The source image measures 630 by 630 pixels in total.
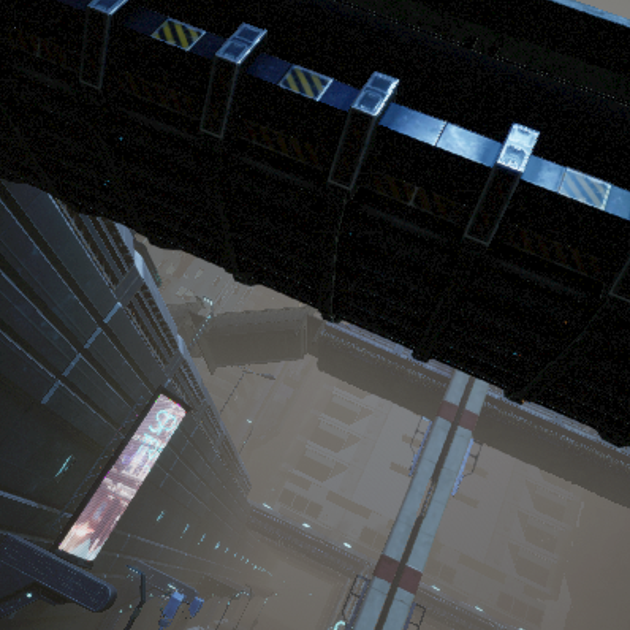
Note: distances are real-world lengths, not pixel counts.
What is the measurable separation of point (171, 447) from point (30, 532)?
849 centimetres

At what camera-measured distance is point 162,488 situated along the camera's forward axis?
81.3 feet

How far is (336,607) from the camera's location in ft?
191

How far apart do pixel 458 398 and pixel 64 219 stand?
22.0 meters

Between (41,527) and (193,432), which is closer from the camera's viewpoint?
(41,527)

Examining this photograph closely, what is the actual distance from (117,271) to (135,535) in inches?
606

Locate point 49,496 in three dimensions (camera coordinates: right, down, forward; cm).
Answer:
(-850, 592, 1644)

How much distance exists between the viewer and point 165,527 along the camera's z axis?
28205 millimetres

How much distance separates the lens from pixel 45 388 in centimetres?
1398

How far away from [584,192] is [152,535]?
28174mm

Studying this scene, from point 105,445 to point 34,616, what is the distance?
266 inches

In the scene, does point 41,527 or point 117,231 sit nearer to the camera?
point 117,231

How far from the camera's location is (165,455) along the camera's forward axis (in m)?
23.5

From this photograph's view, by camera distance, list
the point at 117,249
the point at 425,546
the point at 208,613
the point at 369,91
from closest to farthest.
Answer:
the point at 369,91, the point at 117,249, the point at 425,546, the point at 208,613

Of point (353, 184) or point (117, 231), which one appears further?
point (117, 231)

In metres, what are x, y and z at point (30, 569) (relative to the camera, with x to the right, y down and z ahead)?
(-7.99, 7.23, 14.23)

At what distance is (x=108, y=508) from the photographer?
1994cm

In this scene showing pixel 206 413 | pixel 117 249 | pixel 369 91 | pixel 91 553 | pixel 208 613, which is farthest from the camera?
pixel 208 613

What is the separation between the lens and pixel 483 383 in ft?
93.2

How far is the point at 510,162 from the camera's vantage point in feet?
14.1

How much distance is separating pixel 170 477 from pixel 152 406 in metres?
7.64

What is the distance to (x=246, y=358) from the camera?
34836 mm

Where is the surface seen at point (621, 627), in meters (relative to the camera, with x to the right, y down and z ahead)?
(46.39, 47.43, 69.33)
